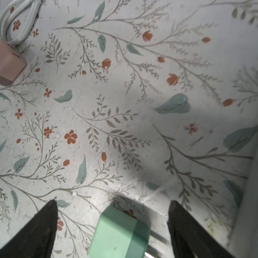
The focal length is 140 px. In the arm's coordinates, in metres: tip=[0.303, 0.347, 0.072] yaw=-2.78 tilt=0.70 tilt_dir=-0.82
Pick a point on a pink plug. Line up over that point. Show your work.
Pink plug: pixel (4, 64)
Where the gripper would land: (129, 187)
Error right in the image ≈ -0.158 m
Error up in the image ≈ 0.142 m
Image right, in the arm's axes = (cos(yaw), sin(yaw)) = (cos(-2.78), sin(-2.78)) = (-0.935, -0.354)
Image up, in the arm's axes = (-sin(yaw), cos(yaw)) = (0.354, -0.935)
Move = error right · image right + error up · image up = -0.158 · (-0.935, -0.354) + 0.142 · (0.354, -0.935) = (0.198, -0.077) m
New position = tip + move = (0.303, 0.347) + (0.198, -0.077) = (0.501, 0.270) m
Distance to move = √(0.198² + (-0.077)²) = 0.212 m
Already lined up (within 0.02 m)? 0.212 ≥ 0.02, so no
